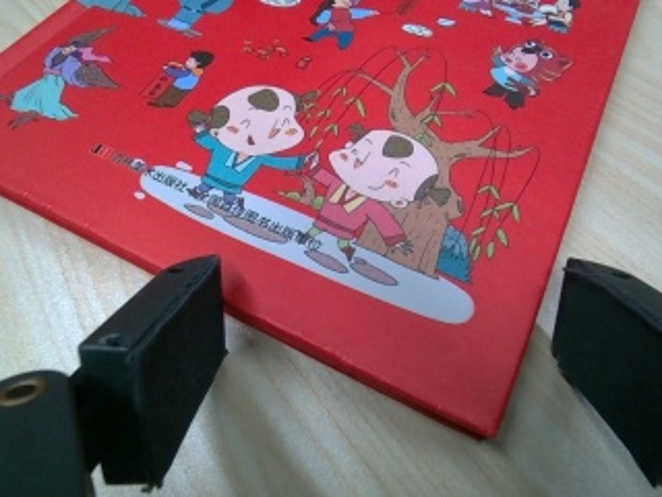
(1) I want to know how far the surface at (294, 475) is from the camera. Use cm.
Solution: Roughly 9.0 centimeters.
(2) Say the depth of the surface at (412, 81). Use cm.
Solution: I'd estimate 12.8 centimeters.
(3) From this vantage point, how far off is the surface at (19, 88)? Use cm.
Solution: 13.7 centimeters.
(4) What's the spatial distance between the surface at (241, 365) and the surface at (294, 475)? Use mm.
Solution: It's about 25 millimeters.
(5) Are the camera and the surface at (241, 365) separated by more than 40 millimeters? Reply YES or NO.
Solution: YES
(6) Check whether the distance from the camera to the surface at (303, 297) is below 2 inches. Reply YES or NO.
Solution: NO
